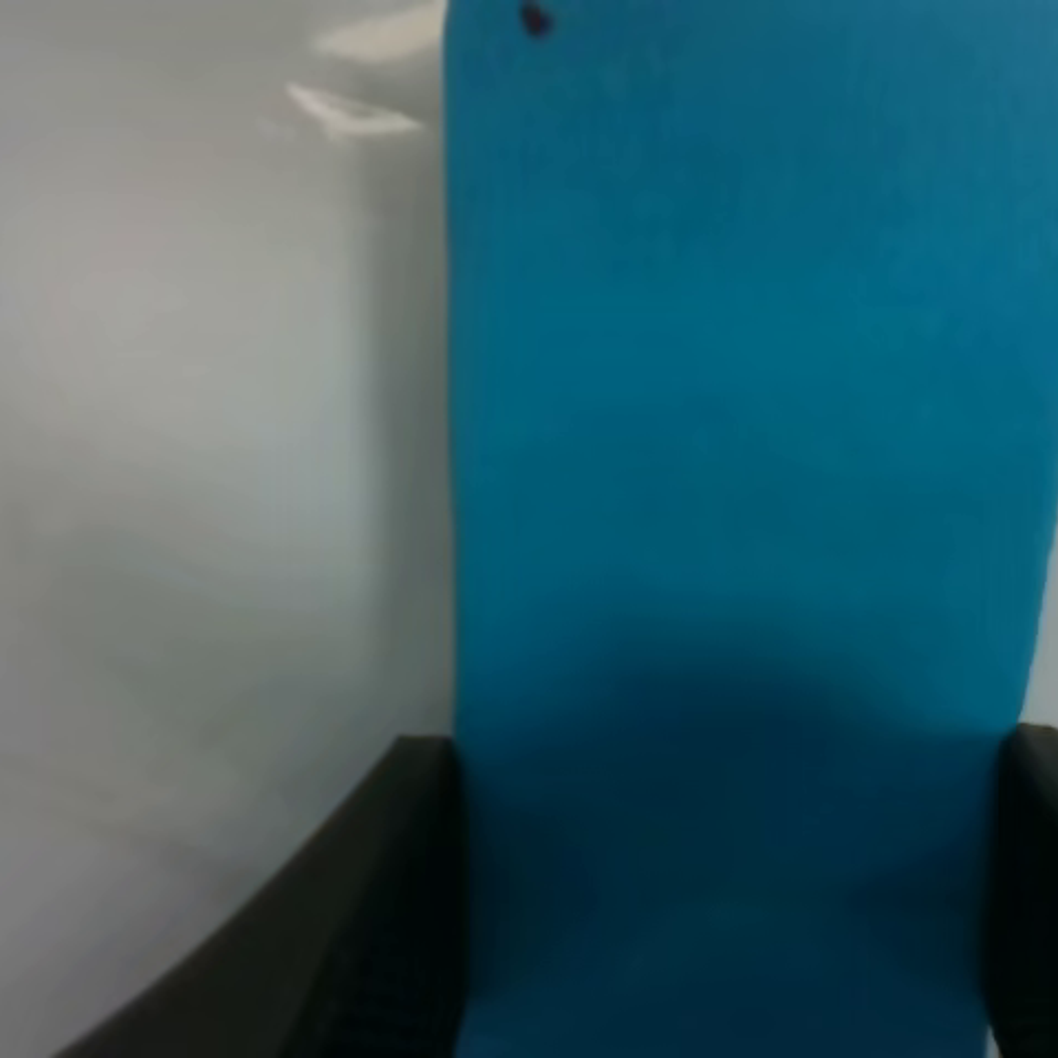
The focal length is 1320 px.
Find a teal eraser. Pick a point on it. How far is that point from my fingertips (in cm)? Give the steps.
Where the fingertips would meet: pixel (727, 878), depth ~ 12.0 cm
Teal eraser: pixel (779, 444), depth ~ 10.3 cm
Ahead = object depth - fingertip depth = 10.3 - 12.0 = -1.7 cm
Right of the fingertips ~ 0.3 cm
Down from the fingertips ~ -3.8 cm
Total distance = sqrt(ahead**2 + right**2 + down**2) = sqrt((-1.7)**2 + 0.3**2 + (-3.8)**2) = 4.2 cm
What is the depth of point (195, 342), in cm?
11.7
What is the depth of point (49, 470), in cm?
12.0
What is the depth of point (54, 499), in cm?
12.1
